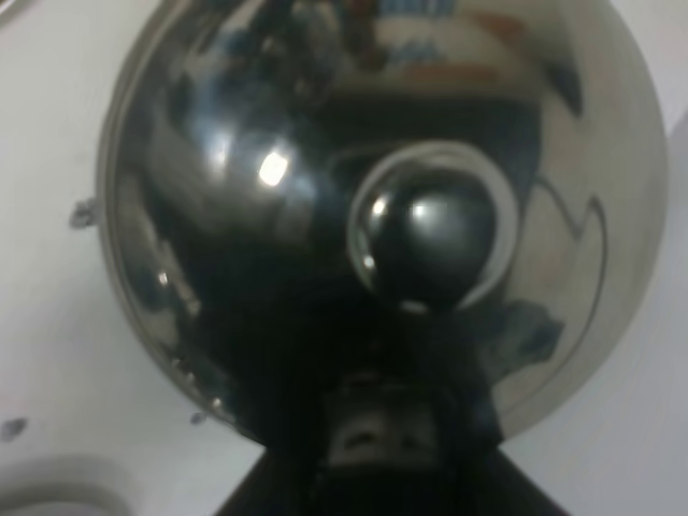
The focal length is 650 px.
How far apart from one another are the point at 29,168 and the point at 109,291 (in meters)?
0.051

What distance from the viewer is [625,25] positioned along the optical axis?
0.272 m

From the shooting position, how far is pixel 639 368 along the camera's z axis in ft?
1.261

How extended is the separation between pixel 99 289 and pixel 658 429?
34.3cm

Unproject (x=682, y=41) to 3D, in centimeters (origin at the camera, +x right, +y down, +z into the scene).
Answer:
(16.0, -10.4, 30.7)

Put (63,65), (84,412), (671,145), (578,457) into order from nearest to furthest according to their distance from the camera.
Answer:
1. (63,65)
2. (84,412)
3. (671,145)
4. (578,457)

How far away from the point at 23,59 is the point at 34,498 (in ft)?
0.550

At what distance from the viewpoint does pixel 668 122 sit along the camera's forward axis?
337mm

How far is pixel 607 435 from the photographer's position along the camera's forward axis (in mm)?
398

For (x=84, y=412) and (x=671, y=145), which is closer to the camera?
(x=84, y=412)

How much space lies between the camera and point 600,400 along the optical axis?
0.390 meters

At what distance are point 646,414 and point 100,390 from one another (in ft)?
1.041

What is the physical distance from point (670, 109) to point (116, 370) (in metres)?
0.292

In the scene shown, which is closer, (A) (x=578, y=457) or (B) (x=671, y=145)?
(B) (x=671, y=145)

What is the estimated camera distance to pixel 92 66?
0.174 m

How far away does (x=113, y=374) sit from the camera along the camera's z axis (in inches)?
9.31

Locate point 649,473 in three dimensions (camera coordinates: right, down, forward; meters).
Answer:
(0.193, 0.133, 0.410)

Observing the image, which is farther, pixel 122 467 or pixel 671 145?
pixel 671 145

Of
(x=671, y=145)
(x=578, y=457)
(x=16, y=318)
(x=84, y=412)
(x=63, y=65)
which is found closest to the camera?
(x=63, y=65)

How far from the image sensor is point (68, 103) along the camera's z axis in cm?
17.6

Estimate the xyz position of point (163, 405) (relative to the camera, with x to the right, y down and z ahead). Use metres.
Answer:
(-0.071, 0.057, 0.259)

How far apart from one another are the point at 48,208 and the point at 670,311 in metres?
0.333

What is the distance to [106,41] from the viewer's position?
172 mm
